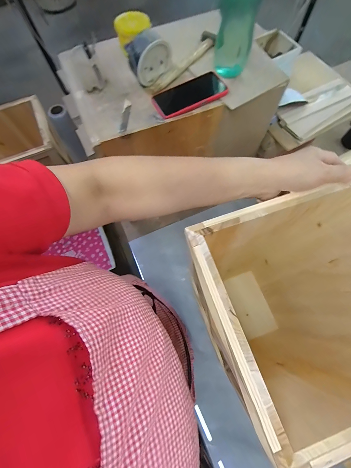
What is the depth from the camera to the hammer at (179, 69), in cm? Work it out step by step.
Opposite edges: (151, 94), (214, 33)
Real size across the view ≈ 21.0 cm
Size in the image = √((214 − 151)² + (94 − 33)²) = 88 px
Focal length ≈ 220 px
Distance = focal length × real size ÷ size in the image = 220 × 21.0 ÷ 88 = 52.5 cm
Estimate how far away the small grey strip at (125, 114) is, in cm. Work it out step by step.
Opposite edges: (128, 100), (122, 133)
Real size across the view ≈ 7.7 cm
Size in the image = √((128 − 122)² + (133 − 100)²) = 34 px
Distance = focal length × real size ÷ size in the image = 220 × 7.7 ÷ 34 = 49.8 cm
